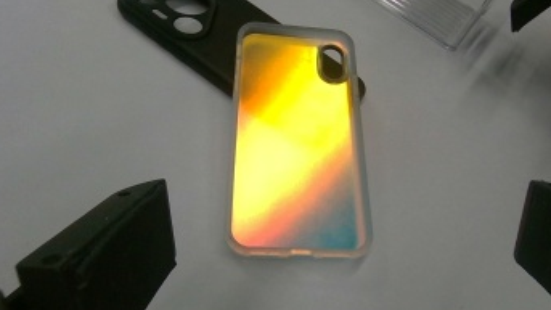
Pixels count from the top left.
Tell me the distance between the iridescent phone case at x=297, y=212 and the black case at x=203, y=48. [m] 0.122
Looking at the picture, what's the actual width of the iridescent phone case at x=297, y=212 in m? 0.076
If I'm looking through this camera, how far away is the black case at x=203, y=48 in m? 0.219
